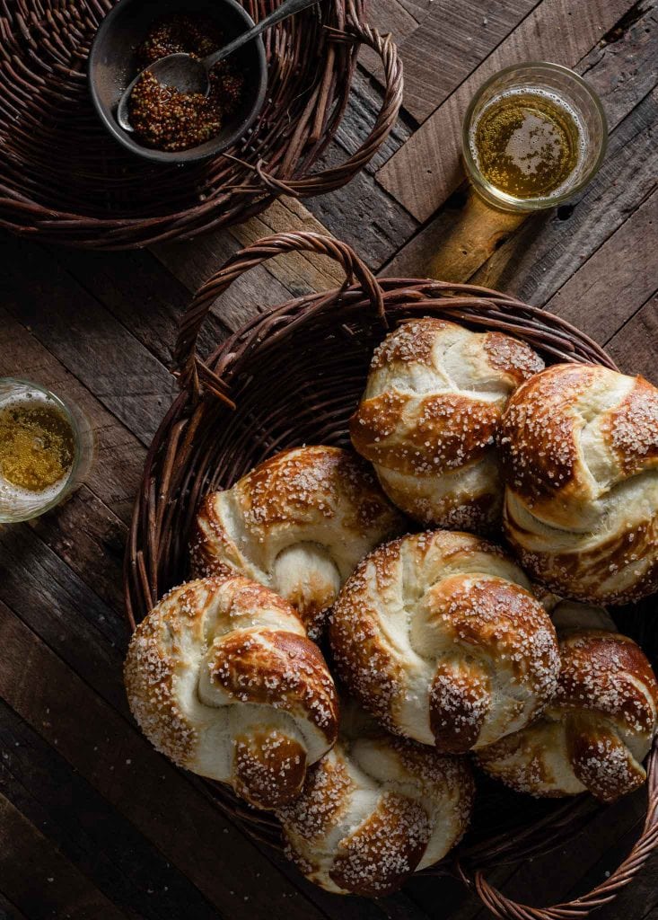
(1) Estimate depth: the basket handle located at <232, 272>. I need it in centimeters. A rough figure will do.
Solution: about 65 centimeters
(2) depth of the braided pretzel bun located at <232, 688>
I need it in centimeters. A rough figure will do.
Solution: about 65 centimeters
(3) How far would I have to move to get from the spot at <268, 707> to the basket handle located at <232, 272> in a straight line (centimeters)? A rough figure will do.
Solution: about 21 centimeters
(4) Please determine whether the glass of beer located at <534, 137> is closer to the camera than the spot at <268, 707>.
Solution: nope
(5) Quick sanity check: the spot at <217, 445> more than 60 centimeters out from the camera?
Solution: yep
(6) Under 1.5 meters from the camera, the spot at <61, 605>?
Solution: yep
